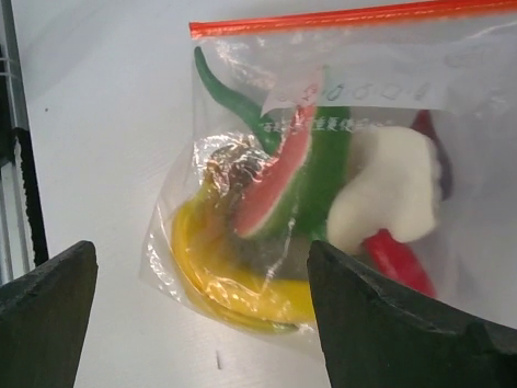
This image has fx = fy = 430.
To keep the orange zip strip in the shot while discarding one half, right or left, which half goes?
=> left
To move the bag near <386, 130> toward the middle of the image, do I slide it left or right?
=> left
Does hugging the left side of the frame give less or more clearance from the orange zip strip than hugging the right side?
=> more
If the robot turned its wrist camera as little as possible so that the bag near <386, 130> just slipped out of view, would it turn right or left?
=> left
